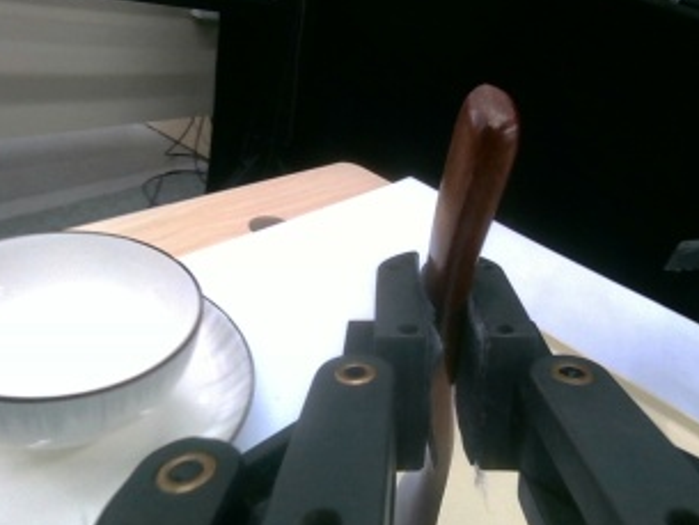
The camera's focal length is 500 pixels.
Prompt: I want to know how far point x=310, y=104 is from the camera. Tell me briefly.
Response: I'd say 155.0cm.

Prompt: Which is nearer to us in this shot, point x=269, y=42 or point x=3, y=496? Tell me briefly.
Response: I'd say point x=3, y=496.

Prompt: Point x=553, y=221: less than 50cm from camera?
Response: no

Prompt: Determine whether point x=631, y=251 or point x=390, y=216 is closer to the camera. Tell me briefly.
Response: It looks like point x=390, y=216 is nearer.

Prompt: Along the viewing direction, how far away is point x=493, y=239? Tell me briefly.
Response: Looks like 58.9cm.

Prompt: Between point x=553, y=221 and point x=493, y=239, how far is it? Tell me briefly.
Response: Roughly 74.6cm.

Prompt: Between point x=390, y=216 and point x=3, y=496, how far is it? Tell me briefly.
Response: Looks like 42.7cm.

